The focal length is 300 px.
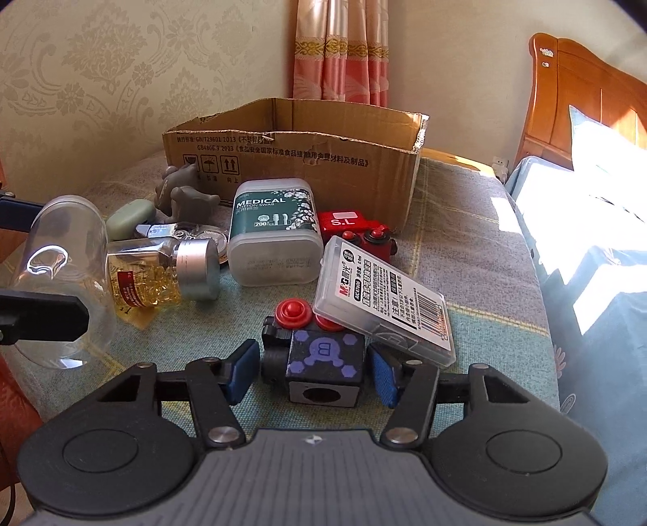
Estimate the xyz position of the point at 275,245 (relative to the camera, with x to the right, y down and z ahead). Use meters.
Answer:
(-0.024, -0.020, 0.185)

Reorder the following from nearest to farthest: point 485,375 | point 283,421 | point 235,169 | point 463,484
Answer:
point 463,484 → point 485,375 → point 283,421 → point 235,169

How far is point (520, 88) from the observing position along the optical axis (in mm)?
945

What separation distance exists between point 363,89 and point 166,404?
1135 millimetres

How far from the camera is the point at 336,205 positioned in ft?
0.833

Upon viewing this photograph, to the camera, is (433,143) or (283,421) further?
(433,143)

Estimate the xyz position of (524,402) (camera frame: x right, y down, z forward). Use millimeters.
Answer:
(58, 34, 63)

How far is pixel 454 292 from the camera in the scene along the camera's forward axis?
0.683ft

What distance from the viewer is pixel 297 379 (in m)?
0.127

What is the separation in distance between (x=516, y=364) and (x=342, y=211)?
0.174 metres

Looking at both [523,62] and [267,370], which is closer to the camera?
[267,370]

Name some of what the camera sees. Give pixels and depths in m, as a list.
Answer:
- bench [464,242]: 0.257 m
- white label [384,299]: 0.158 m
- open brown cardboard box [291,161]: 0.242 m

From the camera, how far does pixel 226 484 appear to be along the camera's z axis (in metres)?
0.041

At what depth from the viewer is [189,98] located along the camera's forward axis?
48.8 cm

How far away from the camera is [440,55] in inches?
39.74

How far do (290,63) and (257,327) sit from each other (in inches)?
37.87

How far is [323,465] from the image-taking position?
0.157 feet

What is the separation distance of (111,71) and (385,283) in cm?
48.9
